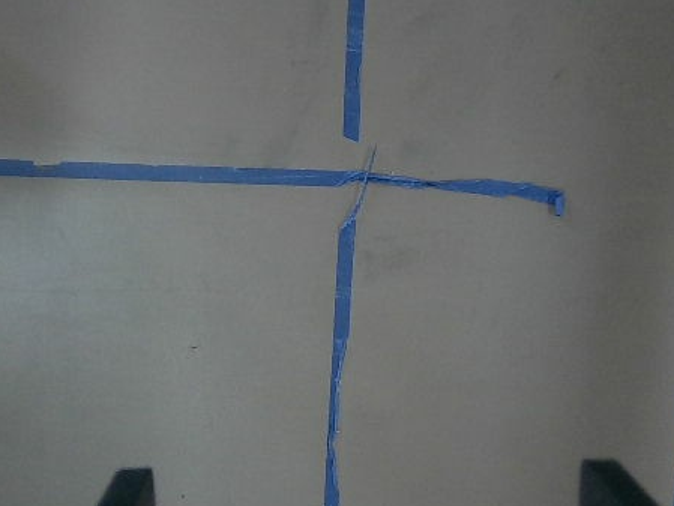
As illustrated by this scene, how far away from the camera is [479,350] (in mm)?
453

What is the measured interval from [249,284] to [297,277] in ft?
0.10

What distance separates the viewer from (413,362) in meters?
0.45

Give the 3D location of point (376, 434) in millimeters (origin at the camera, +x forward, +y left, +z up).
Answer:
(458, -25, -118)

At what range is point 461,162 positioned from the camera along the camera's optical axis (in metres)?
0.43

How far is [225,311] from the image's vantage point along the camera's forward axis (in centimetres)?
43.4

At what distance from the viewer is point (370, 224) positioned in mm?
432

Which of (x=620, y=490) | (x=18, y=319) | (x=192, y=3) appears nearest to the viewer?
(x=620, y=490)

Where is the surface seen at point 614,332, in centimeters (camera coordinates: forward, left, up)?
(45.9, -17.9, -5.1)

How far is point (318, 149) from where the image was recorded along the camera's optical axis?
42.0 cm

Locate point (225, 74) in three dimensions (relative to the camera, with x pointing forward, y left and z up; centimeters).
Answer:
(40.7, 6.6, 10.6)

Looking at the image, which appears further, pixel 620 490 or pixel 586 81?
pixel 586 81

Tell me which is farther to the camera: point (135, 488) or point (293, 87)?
point (293, 87)

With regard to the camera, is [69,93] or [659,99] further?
[659,99]

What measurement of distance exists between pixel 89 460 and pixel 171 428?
0.06 metres

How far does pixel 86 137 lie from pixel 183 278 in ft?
0.34

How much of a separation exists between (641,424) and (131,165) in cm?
36.9

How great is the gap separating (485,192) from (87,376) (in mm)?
273

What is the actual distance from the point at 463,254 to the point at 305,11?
17.6 cm

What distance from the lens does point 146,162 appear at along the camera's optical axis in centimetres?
41.3

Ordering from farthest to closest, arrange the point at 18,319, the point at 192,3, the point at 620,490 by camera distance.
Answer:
the point at 18,319, the point at 192,3, the point at 620,490

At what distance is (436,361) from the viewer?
0.45 m

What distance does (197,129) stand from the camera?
412 mm
